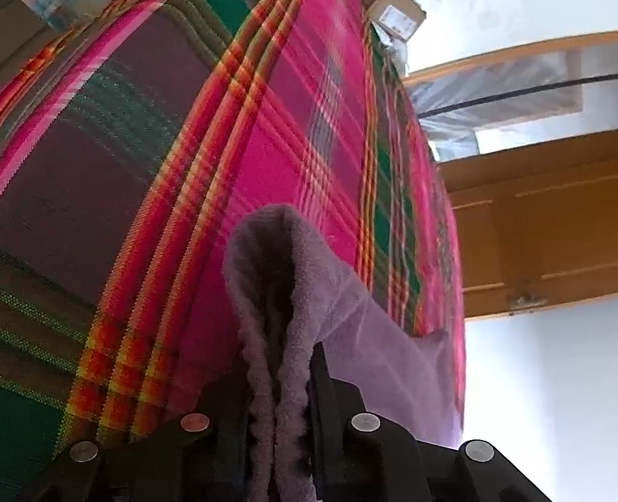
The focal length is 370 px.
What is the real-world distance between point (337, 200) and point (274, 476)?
0.166 metres

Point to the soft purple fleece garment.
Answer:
[287, 299]

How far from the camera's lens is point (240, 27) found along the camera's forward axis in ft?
0.507

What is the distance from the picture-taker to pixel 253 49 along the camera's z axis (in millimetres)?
163

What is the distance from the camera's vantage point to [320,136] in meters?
0.212

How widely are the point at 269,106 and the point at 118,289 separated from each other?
0.387 feet

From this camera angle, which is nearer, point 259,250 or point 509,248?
point 259,250

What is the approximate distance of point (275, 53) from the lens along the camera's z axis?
0.598 feet

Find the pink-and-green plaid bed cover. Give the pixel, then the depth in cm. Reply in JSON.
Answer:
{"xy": [144, 180], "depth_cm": 9.7}

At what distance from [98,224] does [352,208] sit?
175mm

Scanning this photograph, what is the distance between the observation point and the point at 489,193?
1860 millimetres

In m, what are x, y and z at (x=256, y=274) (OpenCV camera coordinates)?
(-0.017, 0.008, 0.114)

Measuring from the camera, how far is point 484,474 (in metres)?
0.058

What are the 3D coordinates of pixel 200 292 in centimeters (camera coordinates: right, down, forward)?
(-3.4, 1.3, 11.0)

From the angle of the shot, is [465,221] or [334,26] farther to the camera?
[465,221]

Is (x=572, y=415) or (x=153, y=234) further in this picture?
(x=572, y=415)

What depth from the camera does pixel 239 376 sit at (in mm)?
94

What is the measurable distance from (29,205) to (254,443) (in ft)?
0.256

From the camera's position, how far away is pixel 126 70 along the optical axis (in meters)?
0.094
